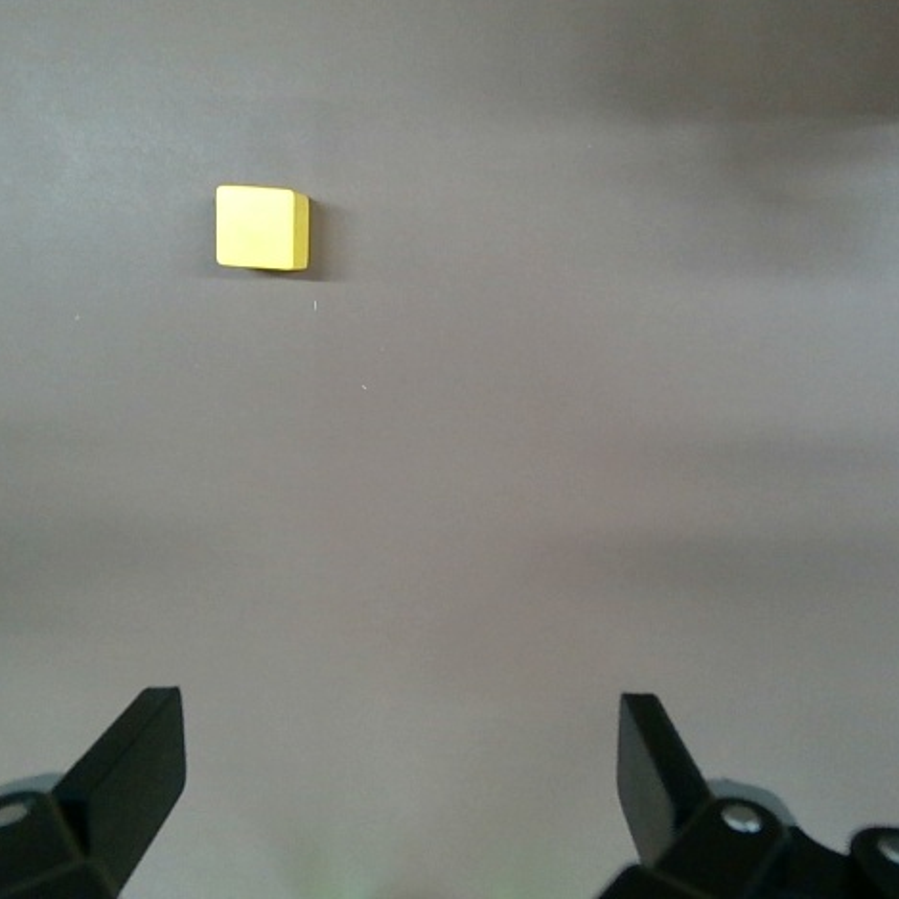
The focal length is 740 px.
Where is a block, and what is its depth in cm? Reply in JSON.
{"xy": [261, 230], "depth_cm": 46.2}
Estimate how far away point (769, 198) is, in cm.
50.9
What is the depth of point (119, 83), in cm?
49.4
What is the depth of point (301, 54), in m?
0.489
